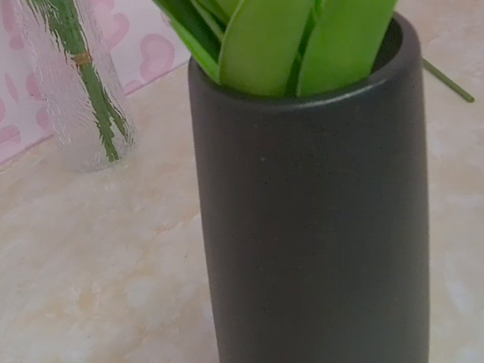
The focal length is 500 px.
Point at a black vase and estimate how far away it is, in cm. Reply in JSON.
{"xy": [313, 173], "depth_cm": 13.3}
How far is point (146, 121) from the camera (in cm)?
55.8
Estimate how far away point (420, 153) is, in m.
0.146
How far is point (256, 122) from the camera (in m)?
0.131
